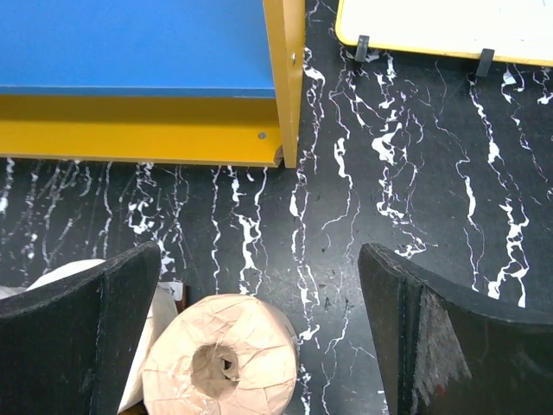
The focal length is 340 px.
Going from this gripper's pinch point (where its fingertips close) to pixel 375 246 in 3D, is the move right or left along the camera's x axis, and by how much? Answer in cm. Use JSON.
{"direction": "right", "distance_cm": 4.7}

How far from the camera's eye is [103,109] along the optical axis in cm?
44.7

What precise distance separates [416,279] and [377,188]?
0.306m

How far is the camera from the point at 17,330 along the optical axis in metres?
0.065

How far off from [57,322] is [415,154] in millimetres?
399

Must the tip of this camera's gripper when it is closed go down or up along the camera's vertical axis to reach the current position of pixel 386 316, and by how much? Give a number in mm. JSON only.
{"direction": "down", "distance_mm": 19}

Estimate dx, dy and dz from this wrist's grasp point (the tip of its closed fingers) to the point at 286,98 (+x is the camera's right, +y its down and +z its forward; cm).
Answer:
(1.6, -11.1, 13.8)

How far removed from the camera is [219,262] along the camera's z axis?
14.89 inches

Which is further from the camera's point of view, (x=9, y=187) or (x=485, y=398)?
(x=9, y=187)

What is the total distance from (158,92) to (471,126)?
1.166 feet

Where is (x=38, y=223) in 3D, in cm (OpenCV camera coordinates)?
(-29.3, 1.6, 41.3)

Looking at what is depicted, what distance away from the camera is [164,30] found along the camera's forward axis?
306mm

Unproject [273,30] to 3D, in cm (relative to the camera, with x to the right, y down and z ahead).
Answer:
(-0.3, -12.6, 23.7)

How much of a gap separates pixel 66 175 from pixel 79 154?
0.032 m

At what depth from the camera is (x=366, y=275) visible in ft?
0.450

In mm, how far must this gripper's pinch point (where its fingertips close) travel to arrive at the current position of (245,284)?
229

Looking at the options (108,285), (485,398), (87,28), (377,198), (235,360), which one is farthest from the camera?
(377,198)

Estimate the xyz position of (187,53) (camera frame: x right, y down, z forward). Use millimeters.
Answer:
(-79, -137, 294)

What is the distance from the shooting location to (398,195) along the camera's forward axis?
15.18 inches

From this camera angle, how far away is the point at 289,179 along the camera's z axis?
15.91 inches

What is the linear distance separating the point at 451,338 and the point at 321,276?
0.292 m

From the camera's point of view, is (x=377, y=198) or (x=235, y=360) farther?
(x=377, y=198)

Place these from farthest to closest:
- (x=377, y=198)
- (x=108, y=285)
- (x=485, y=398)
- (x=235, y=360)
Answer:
1. (x=377, y=198)
2. (x=235, y=360)
3. (x=108, y=285)
4. (x=485, y=398)

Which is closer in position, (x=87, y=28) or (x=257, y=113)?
(x=87, y=28)

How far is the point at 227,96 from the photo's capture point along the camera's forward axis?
28.6 centimetres

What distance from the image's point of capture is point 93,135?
437mm

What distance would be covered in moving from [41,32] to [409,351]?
1.321ft
